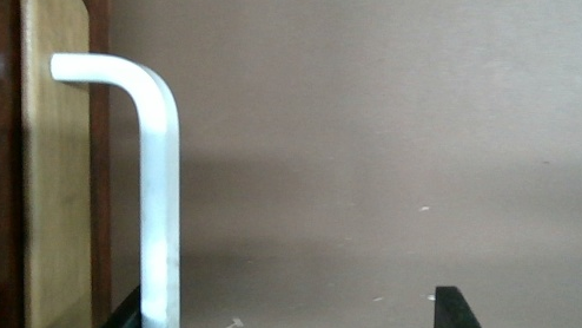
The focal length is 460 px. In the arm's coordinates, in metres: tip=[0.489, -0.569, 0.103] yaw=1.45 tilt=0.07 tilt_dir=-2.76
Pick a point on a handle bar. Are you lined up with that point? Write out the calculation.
Handle bar: at (161, 202)
Spot straight below the gripper: (318, 234)
Offset right in the image: about -0.034 m
Offset up in the image: about 0.046 m
Image right, in the arm's axes = (cos(yaw), sin(yaw)) = (cos(1.45), sin(1.45)) = (0.121, 0.993)
Image up, in the arm's axes = (-sin(yaw), cos(yaw)) = (-0.993, 0.121)
Move = offset right * image right + offset up * image up = -0.034 * (0.121, 0.993) + 0.046 * (-0.993, 0.121) = (-0.050, -0.028) m
New position = tip + move = (0.489, -0.569) + (-0.050, -0.028) = (0.439, -0.597) m
Distance to move = sqrt((-0.050)^2 + (-0.028)^2) = 0.057 m
Lined up (within 0.02 m)? 0.057 >= 0.02, so no
